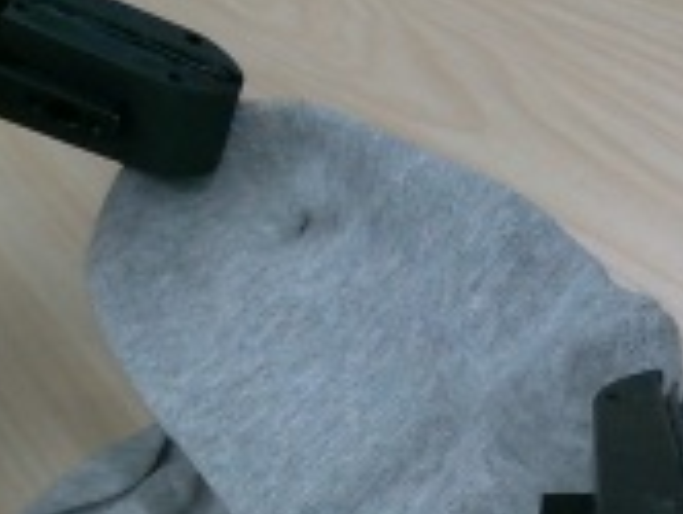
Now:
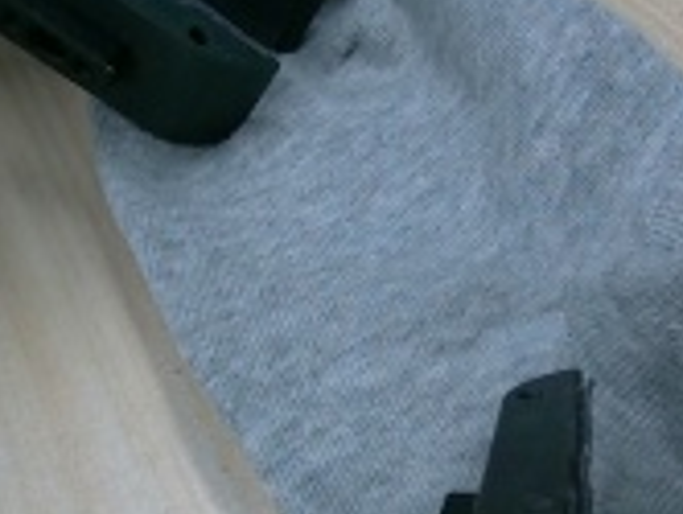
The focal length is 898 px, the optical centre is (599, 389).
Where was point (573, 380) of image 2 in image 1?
on the gripper
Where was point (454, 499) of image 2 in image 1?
on the gripper
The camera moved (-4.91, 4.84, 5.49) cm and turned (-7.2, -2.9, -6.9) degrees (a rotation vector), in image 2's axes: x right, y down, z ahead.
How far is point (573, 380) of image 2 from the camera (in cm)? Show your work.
Same point in image 1: it moves with the camera, so can't triangulate
Depth ≈ 9.0 cm
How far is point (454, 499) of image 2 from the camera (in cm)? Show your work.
Same point in image 1: it moves with the camera, so can't triangulate
Depth ≈ 8.1 cm
